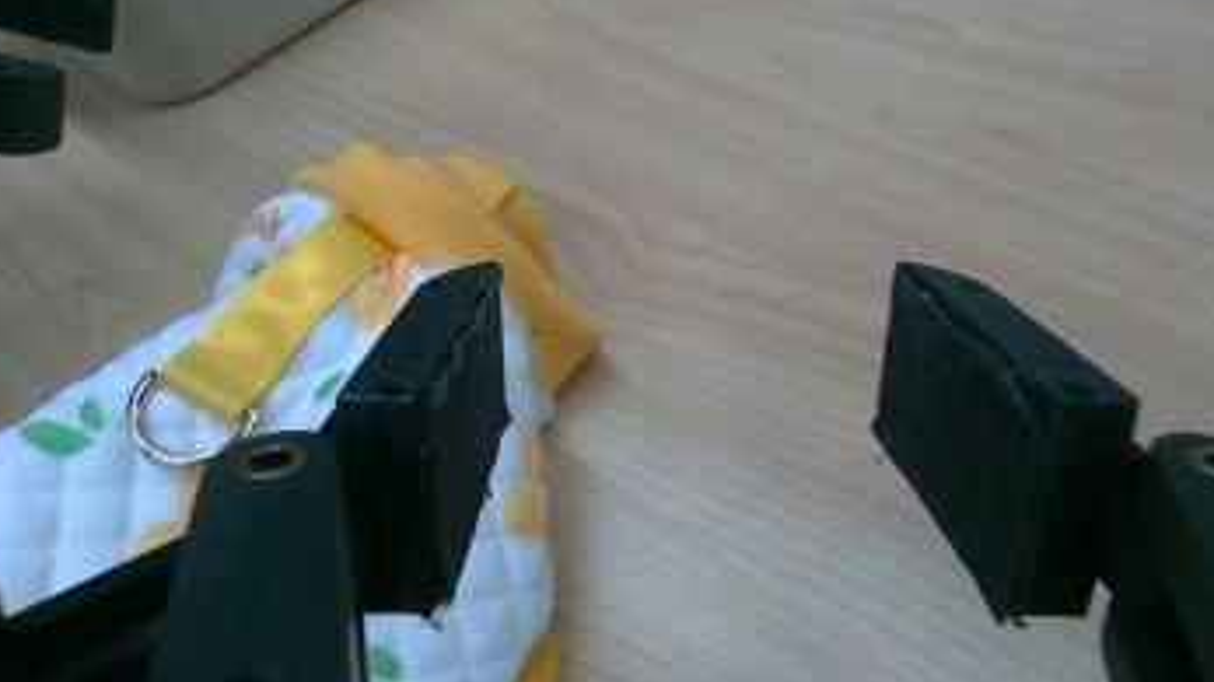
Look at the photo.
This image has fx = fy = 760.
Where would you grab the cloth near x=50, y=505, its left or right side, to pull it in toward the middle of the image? Right
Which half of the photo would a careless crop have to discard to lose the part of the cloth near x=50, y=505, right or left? Left
